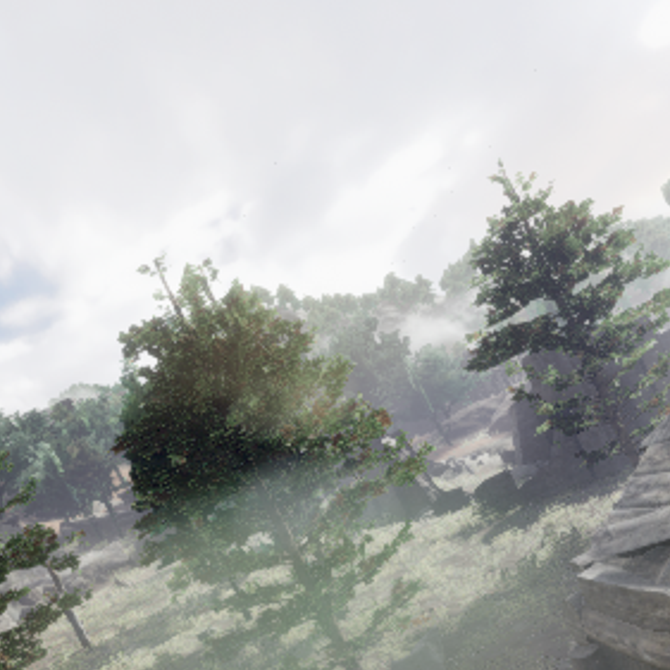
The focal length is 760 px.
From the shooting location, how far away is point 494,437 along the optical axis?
55.5m

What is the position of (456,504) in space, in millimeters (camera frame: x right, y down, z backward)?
(5670, 8136, -35343)

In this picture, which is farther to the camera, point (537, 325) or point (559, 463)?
point (559, 463)

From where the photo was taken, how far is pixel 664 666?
22.3ft

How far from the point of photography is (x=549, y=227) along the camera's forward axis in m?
24.4

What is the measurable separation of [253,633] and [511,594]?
863cm

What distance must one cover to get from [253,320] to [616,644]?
8.37 m

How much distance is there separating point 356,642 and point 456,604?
31.0 ft

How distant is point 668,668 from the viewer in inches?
265

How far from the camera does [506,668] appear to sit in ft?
48.4

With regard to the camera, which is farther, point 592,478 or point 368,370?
point 368,370

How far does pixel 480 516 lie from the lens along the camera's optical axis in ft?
96.4

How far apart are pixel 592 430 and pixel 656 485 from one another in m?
25.4

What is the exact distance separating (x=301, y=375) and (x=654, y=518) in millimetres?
7128

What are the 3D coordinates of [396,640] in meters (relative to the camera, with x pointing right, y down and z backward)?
(1.64, 8.22, -19.50)

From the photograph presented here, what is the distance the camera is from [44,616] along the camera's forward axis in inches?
651

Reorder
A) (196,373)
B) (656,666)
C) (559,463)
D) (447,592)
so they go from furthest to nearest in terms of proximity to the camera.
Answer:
(559,463) → (447,592) → (196,373) → (656,666)

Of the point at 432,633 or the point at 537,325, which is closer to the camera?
the point at 432,633

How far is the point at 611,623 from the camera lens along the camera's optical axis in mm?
7688

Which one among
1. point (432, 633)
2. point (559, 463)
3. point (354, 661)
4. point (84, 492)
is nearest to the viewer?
point (354, 661)

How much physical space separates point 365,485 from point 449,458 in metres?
40.0

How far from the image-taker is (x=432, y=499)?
37.2m

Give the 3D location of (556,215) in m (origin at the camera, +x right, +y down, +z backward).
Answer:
(6.95, -3.54, -25.25)
